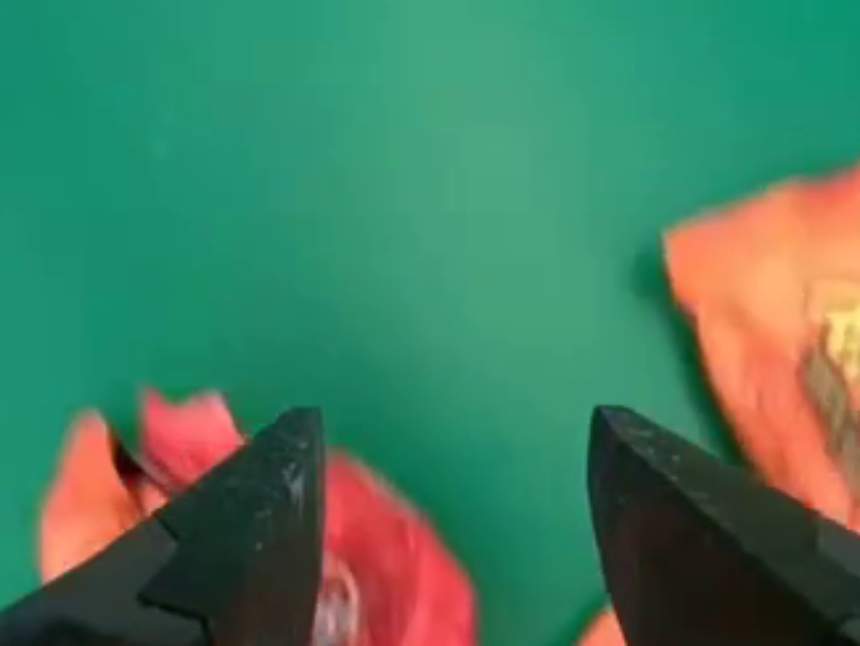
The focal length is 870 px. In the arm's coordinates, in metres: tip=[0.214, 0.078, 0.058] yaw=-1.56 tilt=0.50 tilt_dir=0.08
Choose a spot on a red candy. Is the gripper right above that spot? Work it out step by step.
Red candy: pixel (382, 586)
Where the gripper would land: (444, 442)
Gap right in the picture ≈ -0.011 m
Gap up in the picture ≈ -0.026 m
Picture right, in the arm's axes = (cos(yaw), sin(yaw)) = (cos(-1.56), sin(-1.56)) = (0.011, -1.000)
Picture up, in the arm's axes = (-sin(yaw), cos(yaw)) = (1.000, 0.011)
Move = gap right * picture right + gap up * picture up = -0.011 * (0.011, -1.000) + (-0.026) * (1.000, 0.011) = (-0.026, 0.011) m
Goal = tip + move = (0.214, 0.078) + (-0.026, 0.011) = (0.188, 0.089) m
Length of the move = sqrt((-0.026)^2 + 0.011^2) = 0.028 m
Lined up (within 0.02 m)? 0.028 >= 0.02, so no
